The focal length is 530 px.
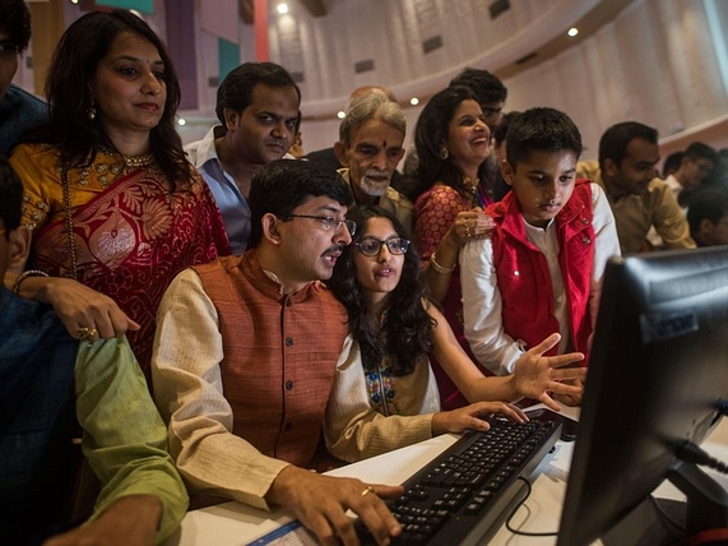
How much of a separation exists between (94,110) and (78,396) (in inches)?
30.9

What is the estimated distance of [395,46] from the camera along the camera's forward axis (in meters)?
3.95

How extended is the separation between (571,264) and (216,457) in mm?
1231

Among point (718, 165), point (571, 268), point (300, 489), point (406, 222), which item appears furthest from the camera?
point (718, 165)

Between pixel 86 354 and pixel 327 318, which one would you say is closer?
pixel 86 354

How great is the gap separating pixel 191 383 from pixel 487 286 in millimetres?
987

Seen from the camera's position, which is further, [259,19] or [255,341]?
[259,19]

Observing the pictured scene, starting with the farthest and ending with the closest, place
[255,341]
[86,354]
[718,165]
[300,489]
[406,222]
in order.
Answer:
[718,165] > [406,222] > [255,341] > [86,354] > [300,489]

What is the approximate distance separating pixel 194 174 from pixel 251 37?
333cm

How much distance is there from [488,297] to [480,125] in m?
0.81

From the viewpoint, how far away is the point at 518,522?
85 centimetres

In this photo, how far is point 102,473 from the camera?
0.96 meters

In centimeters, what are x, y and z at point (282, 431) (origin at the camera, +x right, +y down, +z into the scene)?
(-20, 39, 130)

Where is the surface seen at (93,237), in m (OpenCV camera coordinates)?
(-0.67, -0.09, 1.31)

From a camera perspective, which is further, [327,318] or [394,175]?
[394,175]

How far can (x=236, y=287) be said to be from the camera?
1306mm

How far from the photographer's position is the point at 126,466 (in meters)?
0.93

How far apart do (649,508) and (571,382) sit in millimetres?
625

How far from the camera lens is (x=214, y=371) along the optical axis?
1.19 m

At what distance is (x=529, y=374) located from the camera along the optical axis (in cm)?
127

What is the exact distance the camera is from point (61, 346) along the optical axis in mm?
1011

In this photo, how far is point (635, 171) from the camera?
276cm

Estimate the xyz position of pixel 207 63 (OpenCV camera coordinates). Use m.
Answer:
(-1.28, -1.71, 4.32)
